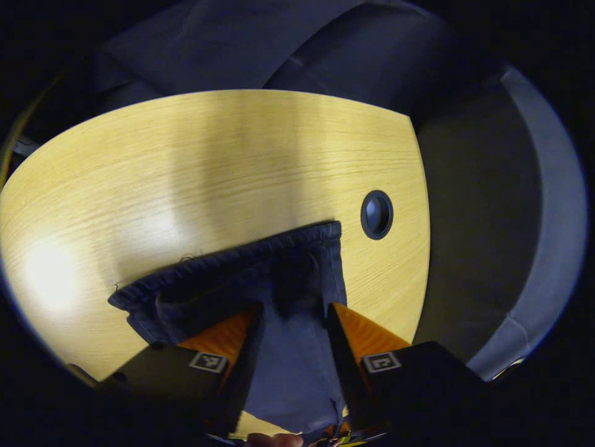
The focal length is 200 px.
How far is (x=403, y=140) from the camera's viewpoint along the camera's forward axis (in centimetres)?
24.3

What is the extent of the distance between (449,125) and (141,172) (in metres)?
0.353

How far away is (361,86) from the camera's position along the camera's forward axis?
278 mm

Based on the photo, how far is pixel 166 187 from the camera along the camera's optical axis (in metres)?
0.119

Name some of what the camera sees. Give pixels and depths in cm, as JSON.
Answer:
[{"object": "cuffs", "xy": [215, 282], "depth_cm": 13.0}, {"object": "light wooden table", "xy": [184, 161], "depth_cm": 12.3}]

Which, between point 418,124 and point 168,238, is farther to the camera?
point 418,124

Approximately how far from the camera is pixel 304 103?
0.165m

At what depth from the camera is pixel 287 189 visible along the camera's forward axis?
0.544 ft

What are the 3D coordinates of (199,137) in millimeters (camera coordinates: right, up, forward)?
(-75, 75, 126)

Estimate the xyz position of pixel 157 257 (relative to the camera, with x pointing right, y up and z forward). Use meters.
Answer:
(-0.104, -0.028, 0.119)

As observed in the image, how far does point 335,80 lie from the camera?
0.298m

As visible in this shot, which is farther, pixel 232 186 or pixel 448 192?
pixel 448 192

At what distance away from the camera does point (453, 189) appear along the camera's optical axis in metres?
0.219

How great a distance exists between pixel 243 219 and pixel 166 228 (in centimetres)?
6.1

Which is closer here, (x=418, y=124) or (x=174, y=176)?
(x=174, y=176)

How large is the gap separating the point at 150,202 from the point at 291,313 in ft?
0.500

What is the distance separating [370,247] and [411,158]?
0.573 feet

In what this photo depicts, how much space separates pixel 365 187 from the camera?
21.2cm
